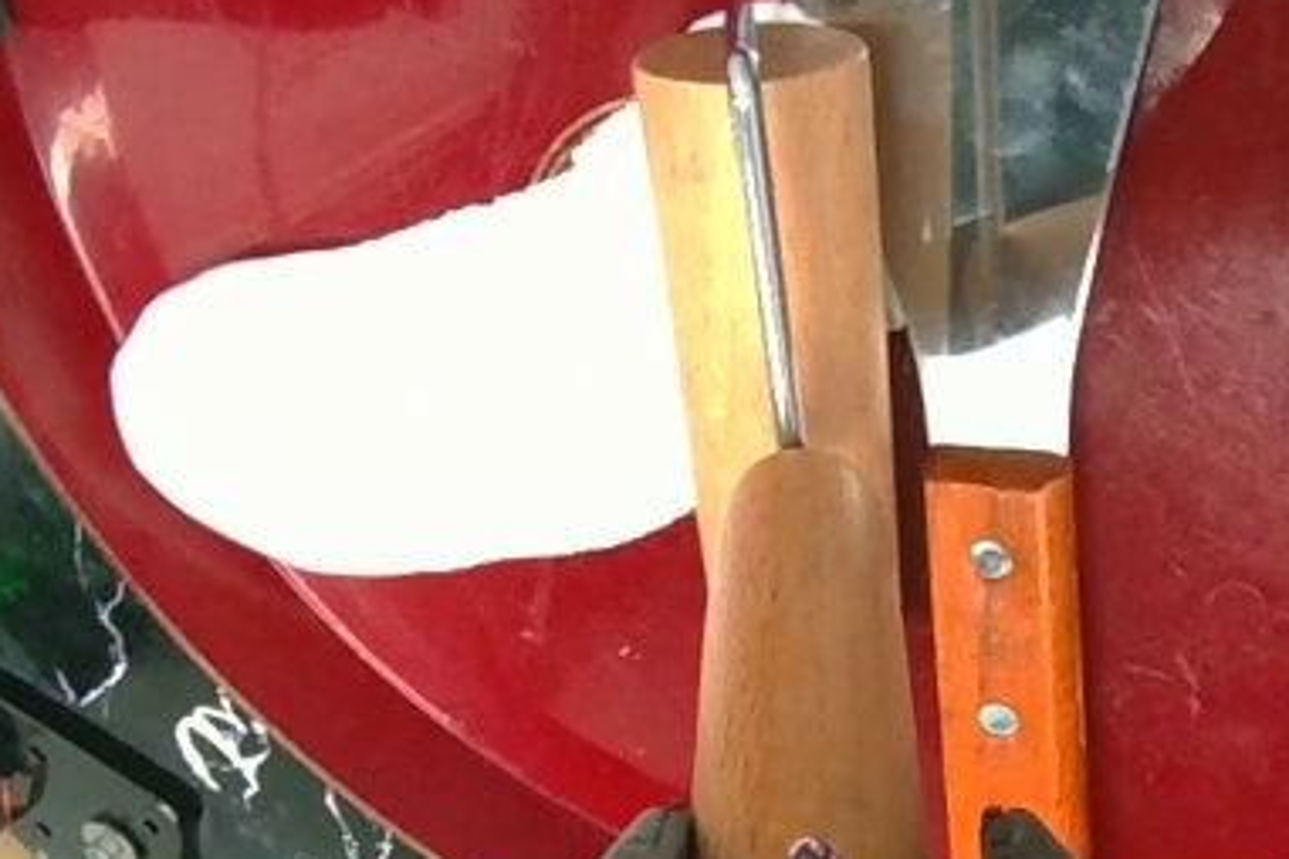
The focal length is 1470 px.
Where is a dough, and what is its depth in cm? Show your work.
Position in the image: (394, 397)
Edge pixels: (366, 242), (492, 563)
Apparent size = sqrt((492 - 366)^2 + (563 - 242)^2) = 345 px
Physical size ≈ 6.5 cm
Distance from the camera = focal length * physical size / apparent size = 1470 * 6.5 / 345 = 27.7 cm
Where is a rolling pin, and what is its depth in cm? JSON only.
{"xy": [810, 667], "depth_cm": 15.0}
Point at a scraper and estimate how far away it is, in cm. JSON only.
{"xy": [1006, 667], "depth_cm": 23.7}
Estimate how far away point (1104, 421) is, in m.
0.222
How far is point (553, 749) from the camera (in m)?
0.326
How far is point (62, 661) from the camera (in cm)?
39.7
